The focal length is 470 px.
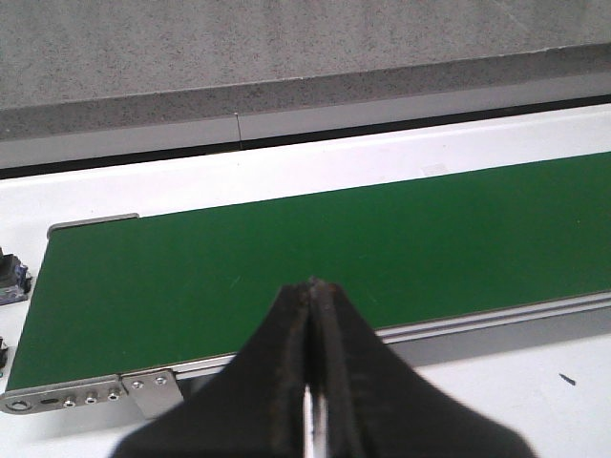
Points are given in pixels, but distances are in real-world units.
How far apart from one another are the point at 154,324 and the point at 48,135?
0.316 m

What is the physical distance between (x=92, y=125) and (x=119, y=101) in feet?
0.158

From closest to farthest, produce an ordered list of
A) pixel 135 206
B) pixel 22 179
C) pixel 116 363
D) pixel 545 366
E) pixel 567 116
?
pixel 116 363 → pixel 545 366 → pixel 135 206 → pixel 22 179 → pixel 567 116

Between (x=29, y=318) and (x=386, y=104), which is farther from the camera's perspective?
(x=386, y=104)

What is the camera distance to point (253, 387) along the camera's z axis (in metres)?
0.071

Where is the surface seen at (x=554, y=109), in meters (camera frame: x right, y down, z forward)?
(0.336, -0.134, 0.640)

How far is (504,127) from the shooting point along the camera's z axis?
61.3 centimetres

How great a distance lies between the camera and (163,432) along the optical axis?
0.060 metres

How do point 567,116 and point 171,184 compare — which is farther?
point 567,116

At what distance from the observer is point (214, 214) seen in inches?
16.65

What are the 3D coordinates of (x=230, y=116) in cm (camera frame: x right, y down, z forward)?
(-9.2, -11.1, 57.2)

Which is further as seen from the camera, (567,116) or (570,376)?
(567,116)

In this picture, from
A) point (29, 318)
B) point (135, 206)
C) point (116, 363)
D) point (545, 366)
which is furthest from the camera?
point (135, 206)

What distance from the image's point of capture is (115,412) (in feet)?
1.213

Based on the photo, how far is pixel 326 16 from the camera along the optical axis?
0.645m

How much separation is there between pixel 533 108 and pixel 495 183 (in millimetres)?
258

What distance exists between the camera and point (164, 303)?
0.358 metres

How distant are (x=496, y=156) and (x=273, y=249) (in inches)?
12.98

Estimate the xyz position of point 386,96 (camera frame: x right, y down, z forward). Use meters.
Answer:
(0.098, -0.136, 0.574)

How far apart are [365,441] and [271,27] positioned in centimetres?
62.9

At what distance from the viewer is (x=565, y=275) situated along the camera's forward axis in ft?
1.194

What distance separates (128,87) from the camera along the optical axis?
52.6 cm

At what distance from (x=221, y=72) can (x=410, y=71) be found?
22.1 cm
